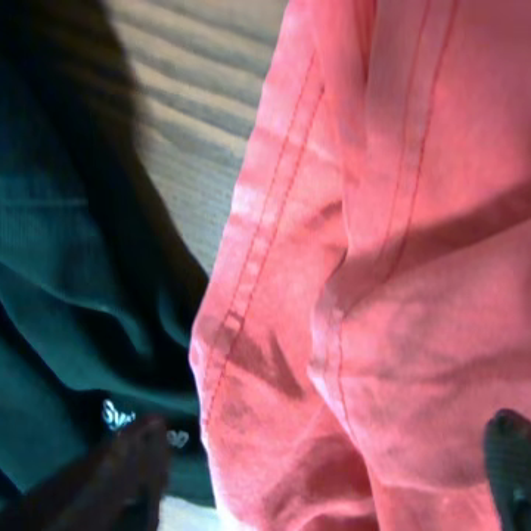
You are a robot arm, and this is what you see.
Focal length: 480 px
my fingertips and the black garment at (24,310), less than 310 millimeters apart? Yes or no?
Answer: Yes.
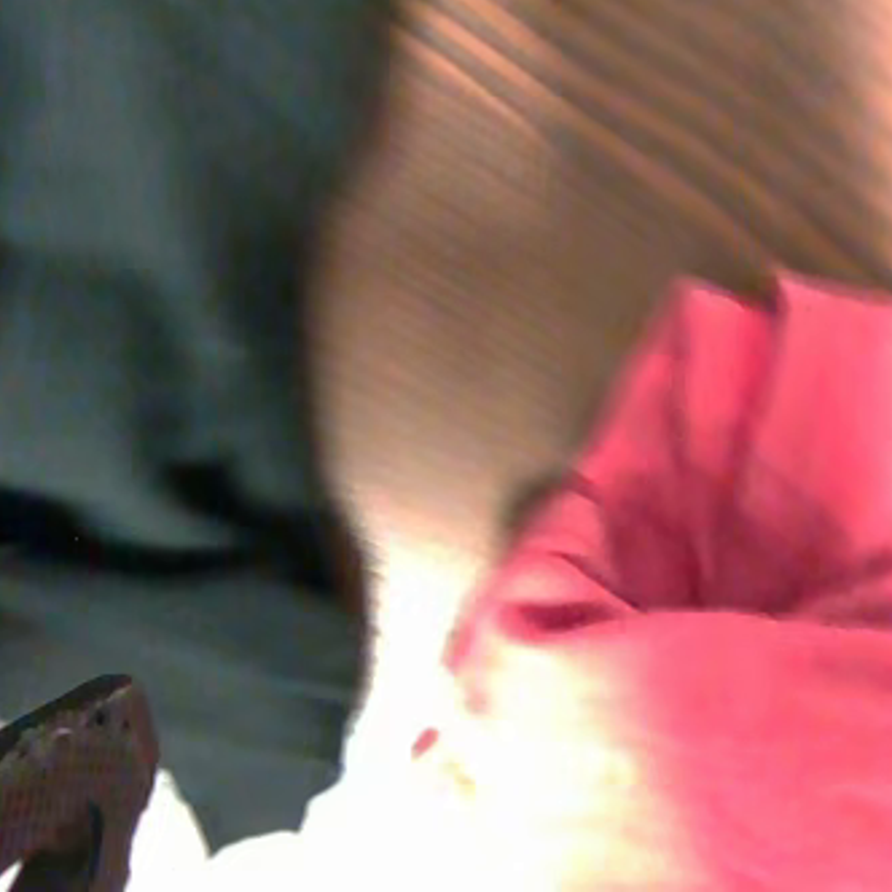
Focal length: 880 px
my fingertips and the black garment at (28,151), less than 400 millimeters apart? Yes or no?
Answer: Yes.
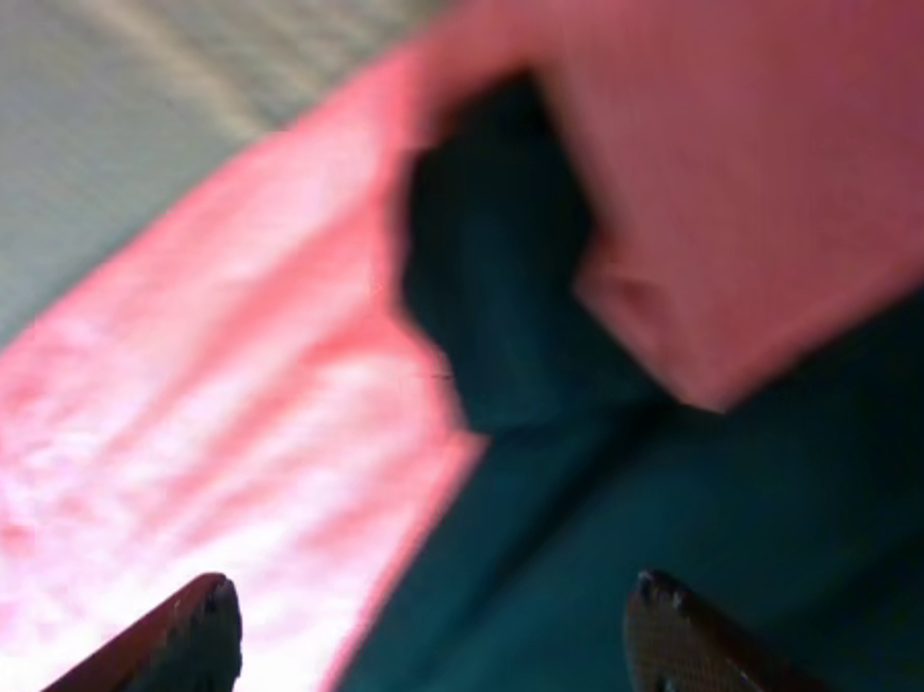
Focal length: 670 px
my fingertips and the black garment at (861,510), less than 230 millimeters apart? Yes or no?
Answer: Yes.
